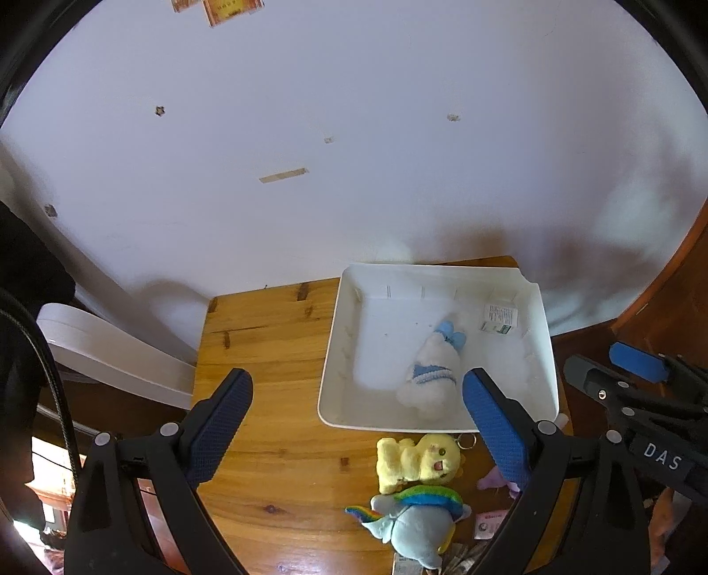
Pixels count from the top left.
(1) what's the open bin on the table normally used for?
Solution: it's used for holding and storing things.
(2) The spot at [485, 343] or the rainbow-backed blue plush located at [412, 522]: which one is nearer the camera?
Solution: The rainbow-backed blue plush located at [412, 522].
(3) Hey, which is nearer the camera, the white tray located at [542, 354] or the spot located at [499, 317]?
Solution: The white tray.
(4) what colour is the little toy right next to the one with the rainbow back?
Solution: yellow
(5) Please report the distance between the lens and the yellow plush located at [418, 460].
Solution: 0.27 m.
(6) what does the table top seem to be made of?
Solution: it looks like it's made of wood.
